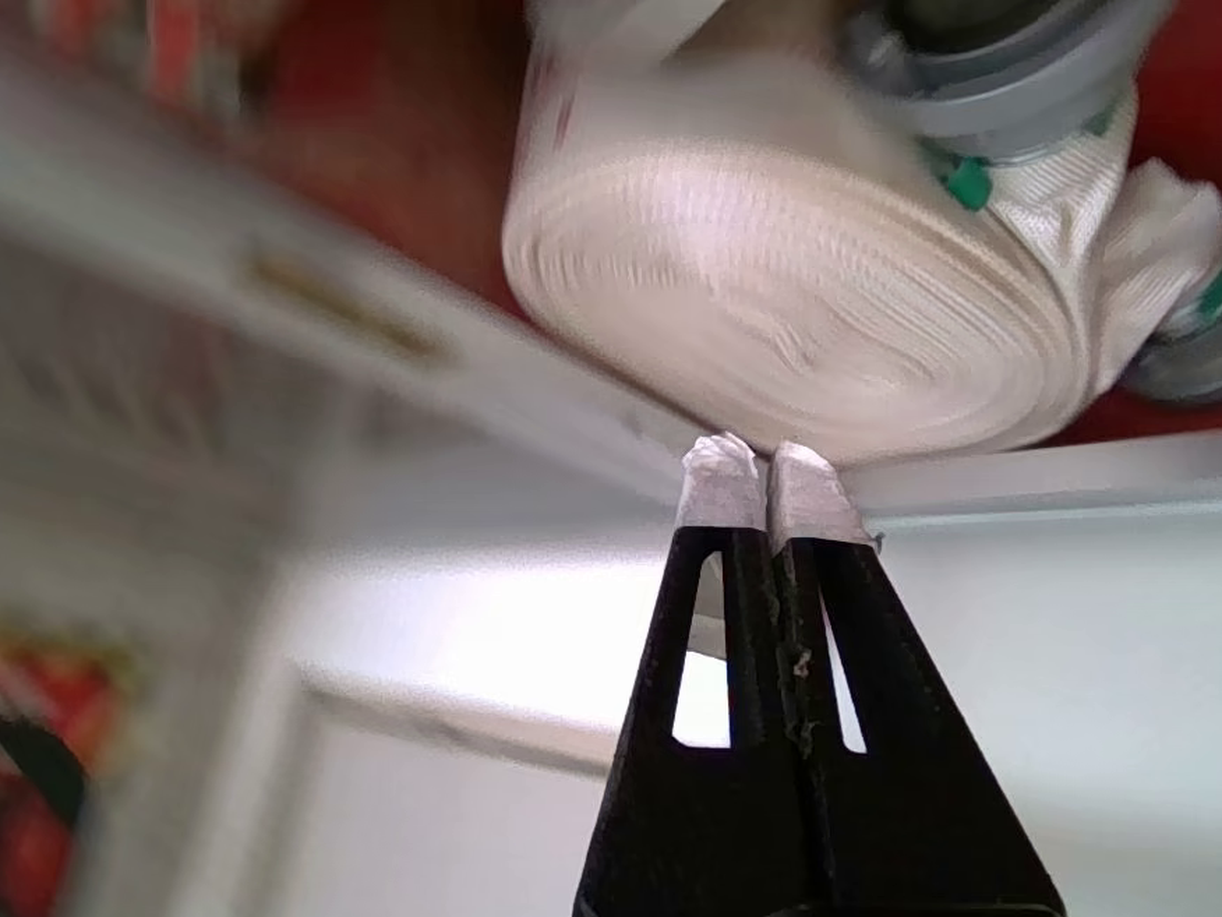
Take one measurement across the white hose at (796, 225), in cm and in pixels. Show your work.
Actual size ≈ 29.4 cm
Opposite edges: (521, 138), (1146, 337)
Apparent size = sqrt((1146 - 521)^2 + (337 - 138)^2) = 656 px
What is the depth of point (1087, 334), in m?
0.380
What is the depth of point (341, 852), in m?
1.050
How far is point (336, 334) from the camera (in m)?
0.353
